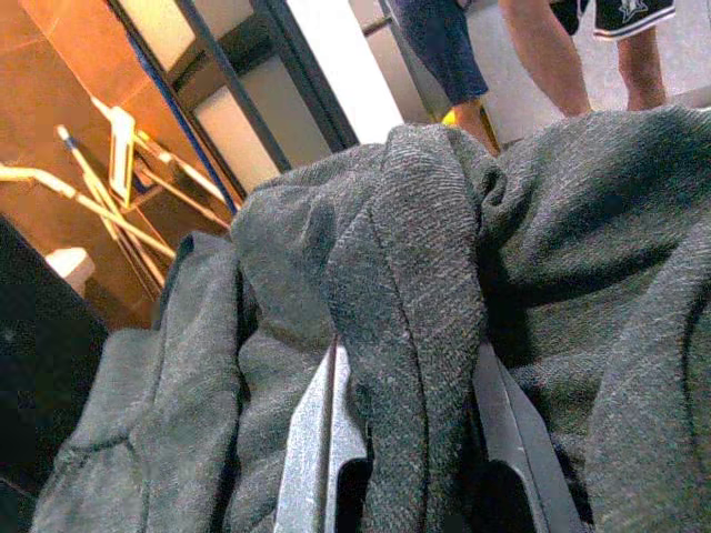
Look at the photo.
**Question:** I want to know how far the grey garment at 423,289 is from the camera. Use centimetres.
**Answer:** 7.0 cm or so.

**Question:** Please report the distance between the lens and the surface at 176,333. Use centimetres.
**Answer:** The surface at 176,333 sits about 13.5 cm away.

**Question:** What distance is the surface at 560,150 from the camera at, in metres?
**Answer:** Somewhere near 0.097 m.

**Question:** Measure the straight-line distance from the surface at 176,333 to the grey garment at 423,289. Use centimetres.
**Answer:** 9.4 cm

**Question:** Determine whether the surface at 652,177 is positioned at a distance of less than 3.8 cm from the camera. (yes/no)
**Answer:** No.

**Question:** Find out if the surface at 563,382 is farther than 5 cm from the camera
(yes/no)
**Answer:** Yes.

